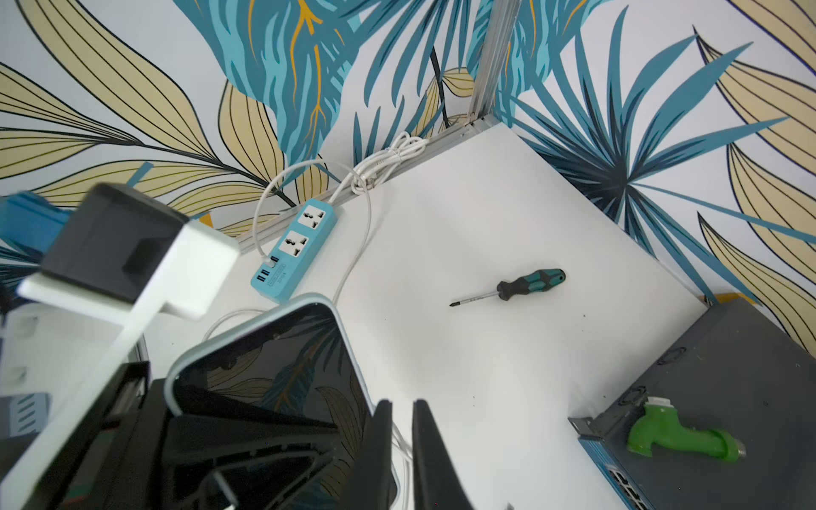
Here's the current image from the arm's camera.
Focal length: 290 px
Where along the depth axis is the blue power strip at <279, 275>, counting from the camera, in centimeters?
40.7 centimeters

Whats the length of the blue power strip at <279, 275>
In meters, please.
0.159 meters

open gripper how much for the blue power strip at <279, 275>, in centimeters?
5.6 centimeters

